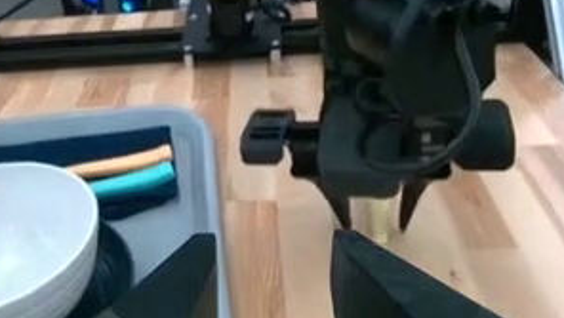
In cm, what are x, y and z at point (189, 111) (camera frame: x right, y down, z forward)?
(-9.4, -4.8, 61.2)

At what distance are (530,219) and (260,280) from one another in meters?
0.222

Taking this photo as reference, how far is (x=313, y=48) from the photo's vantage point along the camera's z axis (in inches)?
30.84

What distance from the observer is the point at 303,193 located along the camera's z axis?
53.9 cm

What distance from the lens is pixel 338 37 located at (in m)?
0.370

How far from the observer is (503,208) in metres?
0.518

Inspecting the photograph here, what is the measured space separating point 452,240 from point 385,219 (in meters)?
0.052

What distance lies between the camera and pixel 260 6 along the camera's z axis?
78.3 centimetres

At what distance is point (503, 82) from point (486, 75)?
39.4 cm

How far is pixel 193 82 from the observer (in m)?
0.722

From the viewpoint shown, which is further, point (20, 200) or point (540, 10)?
point (540, 10)

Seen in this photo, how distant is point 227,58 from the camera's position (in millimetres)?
765

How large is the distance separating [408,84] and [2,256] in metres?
0.300

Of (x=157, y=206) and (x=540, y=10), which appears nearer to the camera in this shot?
(x=157, y=206)

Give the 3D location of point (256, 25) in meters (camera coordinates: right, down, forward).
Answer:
(-0.034, -0.169, 0.780)

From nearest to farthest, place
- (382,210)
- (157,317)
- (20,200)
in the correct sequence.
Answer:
(157,317), (20,200), (382,210)

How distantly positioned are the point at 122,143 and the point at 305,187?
0.182 m

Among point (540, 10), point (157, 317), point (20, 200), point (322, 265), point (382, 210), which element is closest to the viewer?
point (157, 317)

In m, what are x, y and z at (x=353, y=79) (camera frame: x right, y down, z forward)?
(0.042, -0.049, 0.379)

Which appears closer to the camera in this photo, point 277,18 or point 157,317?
point 157,317

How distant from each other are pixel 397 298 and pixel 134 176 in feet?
1.526

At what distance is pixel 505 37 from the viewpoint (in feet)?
2.594

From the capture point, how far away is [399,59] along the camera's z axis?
1.031ft
